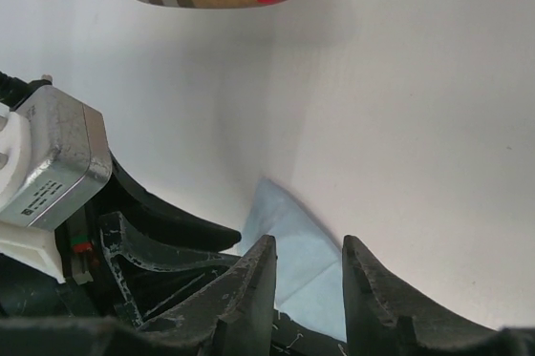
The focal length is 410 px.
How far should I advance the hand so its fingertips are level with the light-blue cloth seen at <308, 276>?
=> ~5.7 centimeters
